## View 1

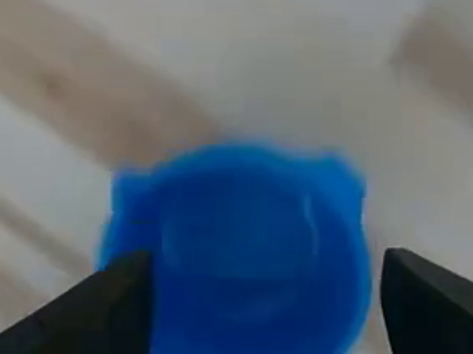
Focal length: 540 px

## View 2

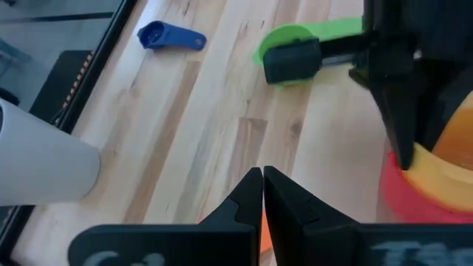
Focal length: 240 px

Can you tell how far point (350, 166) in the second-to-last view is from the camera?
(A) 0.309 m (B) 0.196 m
B
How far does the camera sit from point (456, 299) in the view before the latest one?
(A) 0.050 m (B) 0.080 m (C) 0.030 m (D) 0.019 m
B
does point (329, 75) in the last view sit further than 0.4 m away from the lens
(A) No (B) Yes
A
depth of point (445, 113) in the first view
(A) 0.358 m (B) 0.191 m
B
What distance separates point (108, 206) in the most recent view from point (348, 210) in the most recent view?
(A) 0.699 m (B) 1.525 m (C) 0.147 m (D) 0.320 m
D
